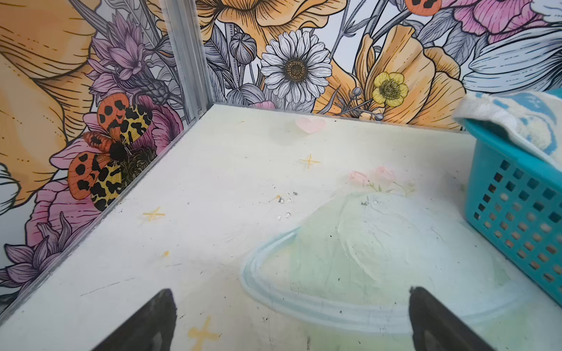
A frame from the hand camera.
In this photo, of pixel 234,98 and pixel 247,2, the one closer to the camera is pixel 247,2.
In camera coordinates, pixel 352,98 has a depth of 42.9cm.
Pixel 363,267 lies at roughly 21.5cm from the camera.
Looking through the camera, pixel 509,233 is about 20.3cm away.
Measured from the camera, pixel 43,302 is 20.5cm away.
